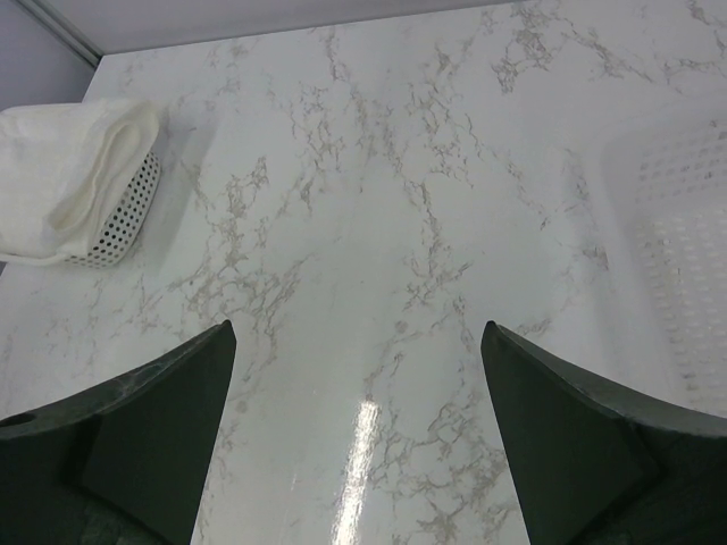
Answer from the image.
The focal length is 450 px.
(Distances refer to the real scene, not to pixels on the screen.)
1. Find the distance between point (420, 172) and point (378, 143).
approximately 2.8 inches
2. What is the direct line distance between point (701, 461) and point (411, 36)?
approximately 24.5 inches
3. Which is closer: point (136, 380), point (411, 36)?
point (136, 380)
